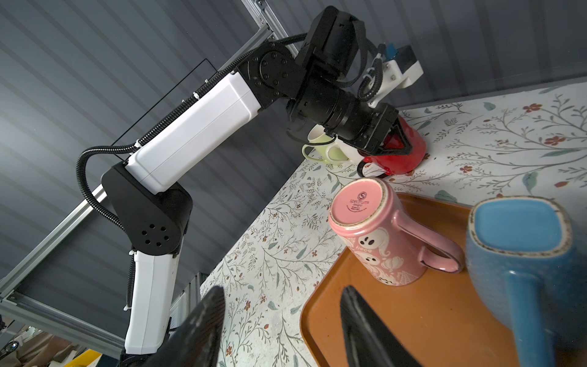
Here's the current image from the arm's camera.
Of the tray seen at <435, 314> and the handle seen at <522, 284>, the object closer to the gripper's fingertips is the handle.
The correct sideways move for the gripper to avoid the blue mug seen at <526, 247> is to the left.
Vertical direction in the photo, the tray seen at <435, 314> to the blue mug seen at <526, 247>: up.
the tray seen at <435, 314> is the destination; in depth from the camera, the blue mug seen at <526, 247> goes farther
